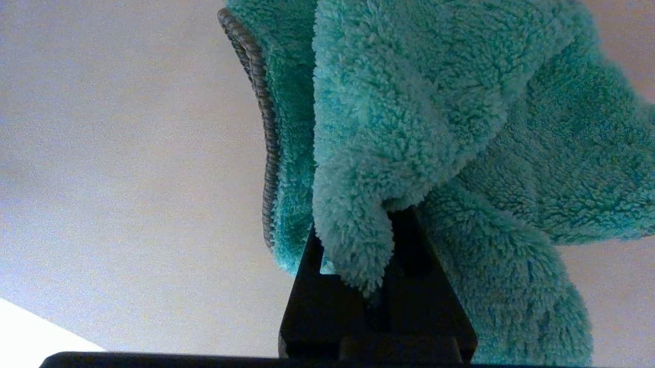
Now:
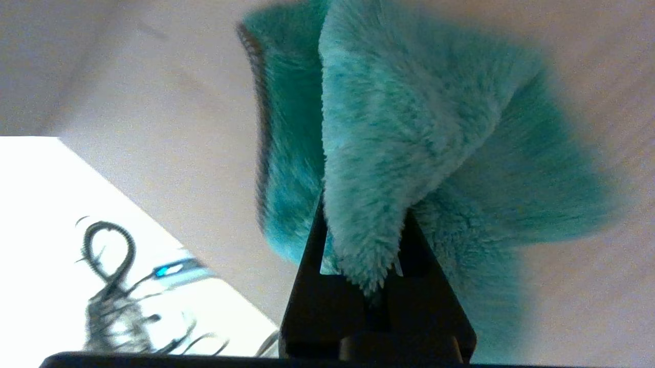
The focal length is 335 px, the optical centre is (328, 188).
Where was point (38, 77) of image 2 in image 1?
out of view
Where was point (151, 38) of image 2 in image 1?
out of view
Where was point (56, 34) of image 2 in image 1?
out of view
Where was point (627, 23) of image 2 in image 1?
out of view
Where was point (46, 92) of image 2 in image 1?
out of view
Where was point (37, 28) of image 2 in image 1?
out of view
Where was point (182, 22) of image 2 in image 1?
out of view
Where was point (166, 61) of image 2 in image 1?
out of view
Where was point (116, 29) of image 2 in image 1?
out of view
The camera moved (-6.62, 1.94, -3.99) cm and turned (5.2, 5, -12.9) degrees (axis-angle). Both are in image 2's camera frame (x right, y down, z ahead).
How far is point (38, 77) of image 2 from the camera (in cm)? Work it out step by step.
In image 1: out of view, so can't triangulate
Estimated depth ≈ 13.9 cm
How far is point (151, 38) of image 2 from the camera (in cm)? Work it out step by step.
In image 1: out of view, so can't triangulate
Estimated depth ≈ 15.8 cm
